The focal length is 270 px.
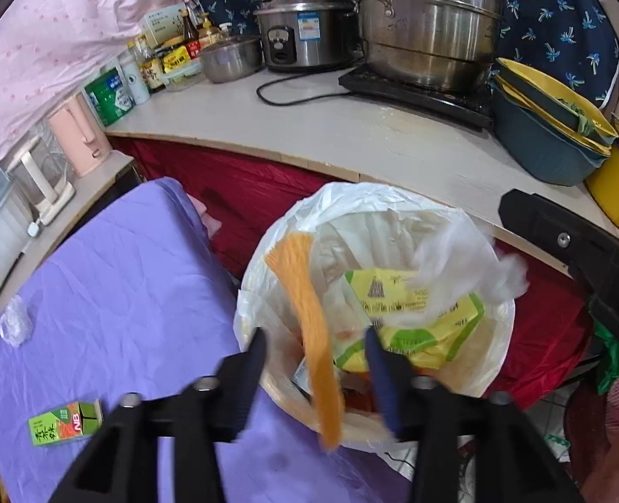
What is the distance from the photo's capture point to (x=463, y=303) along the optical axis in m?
0.217

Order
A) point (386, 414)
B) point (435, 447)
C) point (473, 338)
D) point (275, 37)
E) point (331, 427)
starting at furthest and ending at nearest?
point (275, 37) → point (473, 338) → point (331, 427) → point (386, 414) → point (435, 447)

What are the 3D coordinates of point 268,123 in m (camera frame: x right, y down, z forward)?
(-0.069, -0.213, 0.403)

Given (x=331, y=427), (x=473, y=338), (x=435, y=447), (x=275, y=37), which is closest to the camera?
(x=435, y=447)

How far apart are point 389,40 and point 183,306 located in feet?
1.581

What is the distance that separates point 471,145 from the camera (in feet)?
1.091

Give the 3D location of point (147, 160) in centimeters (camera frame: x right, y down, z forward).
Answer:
(-52.4, -30.1, 71.4)

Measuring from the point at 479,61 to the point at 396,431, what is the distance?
1.682 feet

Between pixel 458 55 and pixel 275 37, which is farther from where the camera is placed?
pixel 275 37

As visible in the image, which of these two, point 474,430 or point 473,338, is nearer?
point 474,430

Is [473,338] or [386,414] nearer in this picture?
[386,414]

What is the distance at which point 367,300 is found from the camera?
0.261 m

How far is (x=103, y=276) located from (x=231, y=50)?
0.614 meters

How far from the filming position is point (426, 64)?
323mm

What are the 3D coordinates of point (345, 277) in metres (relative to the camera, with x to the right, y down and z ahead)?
(0.035, 0.026, 0.260)

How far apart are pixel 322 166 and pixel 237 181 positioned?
0.331 metres

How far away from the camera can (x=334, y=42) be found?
49.4 centimetres

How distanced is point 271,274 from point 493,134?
440 mm

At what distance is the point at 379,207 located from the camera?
29.0cm

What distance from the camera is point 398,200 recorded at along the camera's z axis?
27.8cm

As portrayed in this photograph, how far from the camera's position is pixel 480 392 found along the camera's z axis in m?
0.157

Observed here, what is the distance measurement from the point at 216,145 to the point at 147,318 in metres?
0.292

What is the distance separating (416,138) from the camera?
344 mm
